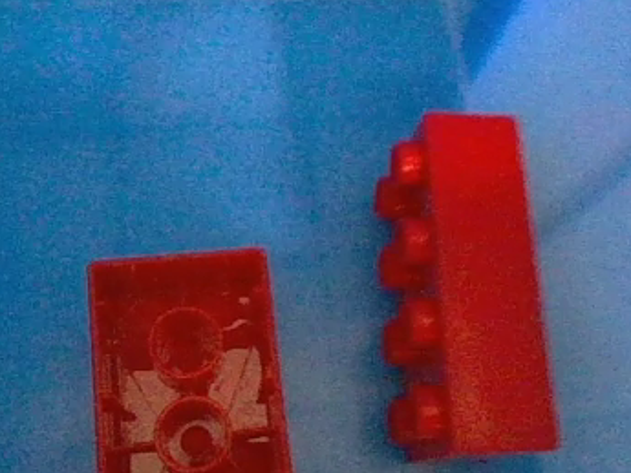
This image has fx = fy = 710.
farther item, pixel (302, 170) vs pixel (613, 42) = pixel (302, 170)
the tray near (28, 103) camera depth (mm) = 158
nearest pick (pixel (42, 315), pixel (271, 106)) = pixel (42, 315)
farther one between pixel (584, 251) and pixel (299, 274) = pixel (299, 274)
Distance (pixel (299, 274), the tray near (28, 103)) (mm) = 70
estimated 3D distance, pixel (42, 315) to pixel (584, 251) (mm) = 106
